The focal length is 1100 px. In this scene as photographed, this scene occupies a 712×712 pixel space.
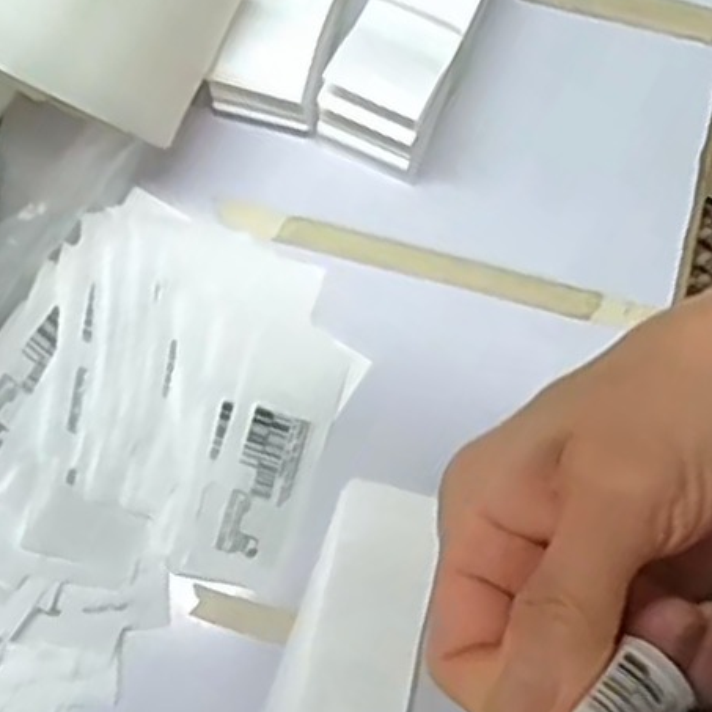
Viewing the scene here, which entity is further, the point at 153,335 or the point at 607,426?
the point at 153,335

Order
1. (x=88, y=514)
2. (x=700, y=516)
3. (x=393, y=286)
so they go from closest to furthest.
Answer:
1. (x=700, y=516)
2. (x=88, y=514)
3. (x=393, y=286)

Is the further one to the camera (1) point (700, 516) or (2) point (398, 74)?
(2) point (398, 74)

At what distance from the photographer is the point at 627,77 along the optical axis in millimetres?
365

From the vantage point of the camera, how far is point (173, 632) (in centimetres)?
30.8

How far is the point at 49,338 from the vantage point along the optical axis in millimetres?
302

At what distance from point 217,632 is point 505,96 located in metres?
0.192

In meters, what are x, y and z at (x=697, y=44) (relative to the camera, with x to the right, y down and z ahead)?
(0.111, -0.102, 0.365)

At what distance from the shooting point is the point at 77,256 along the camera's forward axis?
0.312m

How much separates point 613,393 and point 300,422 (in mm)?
112

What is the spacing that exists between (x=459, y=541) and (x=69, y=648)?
0.122m

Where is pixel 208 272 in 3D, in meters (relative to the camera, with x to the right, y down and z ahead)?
(-0.044, -0.024, 0.322)

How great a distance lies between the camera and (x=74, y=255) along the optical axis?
1.023ft

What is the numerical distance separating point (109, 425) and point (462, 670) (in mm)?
121

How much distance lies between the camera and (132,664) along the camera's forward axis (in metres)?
0.305

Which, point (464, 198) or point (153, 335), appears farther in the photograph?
point (464, 198)

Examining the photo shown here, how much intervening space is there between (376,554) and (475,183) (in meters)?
0.122

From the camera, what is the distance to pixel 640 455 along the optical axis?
0.226m

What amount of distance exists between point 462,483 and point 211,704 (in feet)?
0.361

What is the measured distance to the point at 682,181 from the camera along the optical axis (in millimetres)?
357

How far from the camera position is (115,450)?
0.303 m

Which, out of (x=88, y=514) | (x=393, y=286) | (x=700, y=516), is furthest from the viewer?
(x=393, y=286)

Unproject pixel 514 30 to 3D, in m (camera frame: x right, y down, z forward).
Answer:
(0.052, -0.107, 0.366)
